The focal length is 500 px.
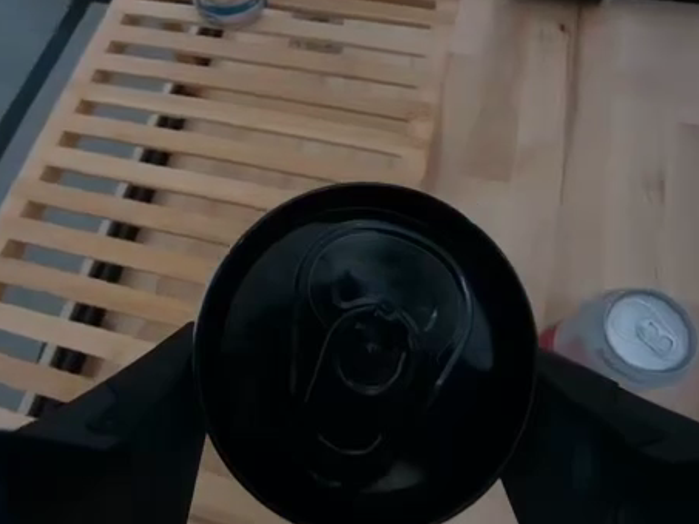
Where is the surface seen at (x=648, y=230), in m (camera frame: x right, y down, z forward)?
(0.273, -0.029, 0.480)

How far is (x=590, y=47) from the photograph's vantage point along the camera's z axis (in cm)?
56.5

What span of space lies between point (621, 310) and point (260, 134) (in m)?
0.250

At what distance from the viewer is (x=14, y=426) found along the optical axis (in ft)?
0.778

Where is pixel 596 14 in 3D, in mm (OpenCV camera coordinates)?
(276, -278, 583)

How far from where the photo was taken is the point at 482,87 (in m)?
0.545

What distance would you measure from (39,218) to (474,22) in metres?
0.504

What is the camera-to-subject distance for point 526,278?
0.460 m

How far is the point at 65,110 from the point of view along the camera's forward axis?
319 mm

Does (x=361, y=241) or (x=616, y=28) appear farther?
(x=616, y=28)

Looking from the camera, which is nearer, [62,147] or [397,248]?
[397,248]

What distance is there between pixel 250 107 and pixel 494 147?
284 mm

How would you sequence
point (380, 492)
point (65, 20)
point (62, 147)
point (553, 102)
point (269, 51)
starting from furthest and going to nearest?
1. point (65, 20)
2. point (553, 102)
3. point (269, 51)
4. point (62, 147)
5. point (380, 492)

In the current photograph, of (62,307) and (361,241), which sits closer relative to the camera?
(361,241)

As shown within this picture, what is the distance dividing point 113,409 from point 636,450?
6.6 cm

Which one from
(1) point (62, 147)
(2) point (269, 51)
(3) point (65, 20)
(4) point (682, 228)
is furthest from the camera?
(3) point (65, 20)

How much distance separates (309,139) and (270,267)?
0.239m

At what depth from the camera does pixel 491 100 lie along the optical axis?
537mm

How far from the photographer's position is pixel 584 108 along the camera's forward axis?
0.533 m

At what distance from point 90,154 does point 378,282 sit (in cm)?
28.6

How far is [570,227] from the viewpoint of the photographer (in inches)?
18.90

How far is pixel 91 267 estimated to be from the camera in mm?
277

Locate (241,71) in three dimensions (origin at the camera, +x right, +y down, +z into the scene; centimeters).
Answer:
(-7.4, -13.1, 33.7)
